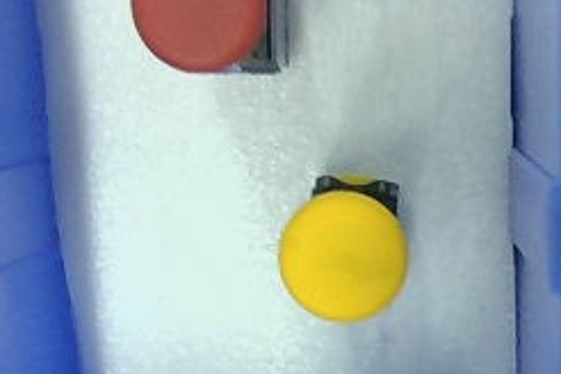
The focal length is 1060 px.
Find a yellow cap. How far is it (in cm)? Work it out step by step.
Pixel: (343, 249)
Edges: (344, 192), (344, 320)
Span in pixels = 320 - 192 = 128 px
Physical span ~ 3.7 cm
Distance from the camera = focal length * physical span / span in pixels = 1060 * 3.7 / 128 = 30.6 cm
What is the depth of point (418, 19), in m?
0.347
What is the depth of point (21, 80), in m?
0.338
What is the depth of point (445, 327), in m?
0.364
